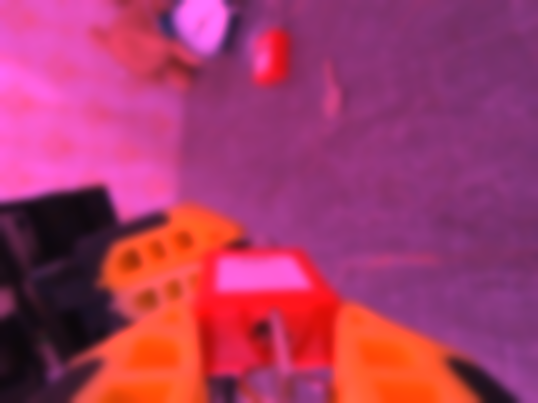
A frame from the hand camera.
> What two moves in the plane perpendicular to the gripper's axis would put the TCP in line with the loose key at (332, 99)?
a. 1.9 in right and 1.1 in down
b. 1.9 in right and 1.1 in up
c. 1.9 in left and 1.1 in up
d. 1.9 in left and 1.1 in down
b
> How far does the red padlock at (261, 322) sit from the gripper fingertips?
0.4 in
